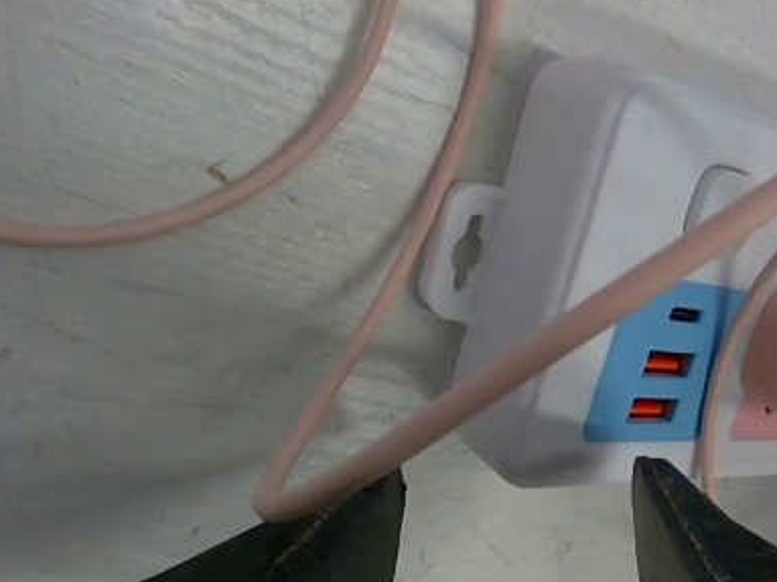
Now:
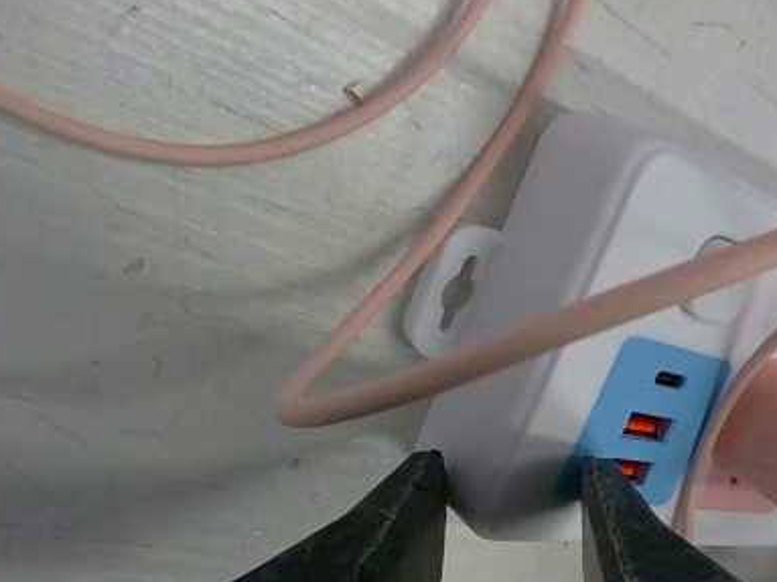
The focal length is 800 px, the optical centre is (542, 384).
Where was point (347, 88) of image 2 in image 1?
[213, 168]
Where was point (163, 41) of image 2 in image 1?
[7, 137]
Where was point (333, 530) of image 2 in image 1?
on the gripper
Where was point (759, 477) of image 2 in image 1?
moved
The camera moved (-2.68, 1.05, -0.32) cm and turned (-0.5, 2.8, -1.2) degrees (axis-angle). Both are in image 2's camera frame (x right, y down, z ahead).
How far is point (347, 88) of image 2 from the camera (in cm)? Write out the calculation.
Same point in image 1: (213, 168)
Lens distortion: small
Corrected for the turn = (213, 168) rotated by (0.5, -2.8, 1.2) degrees = (170, 148)
Disparity in x = 170 − 347 = -177 px
Pixels from centre = 170 − 542 = -372 px
Depth = (focal length × move right − pixels from centre × move ahead) / disparity = (800 × (-2.68) − (-372) × (-0.32)) / (-177) = (-2144 − 119.04) / (-177) = -2263.04 / (-177) = 12.8 cm
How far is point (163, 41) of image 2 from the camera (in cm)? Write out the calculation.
Same point in image 1: (7, 137)
Lens distortion: too large to triangulate
Depth by eye ≈ 10.9 cm
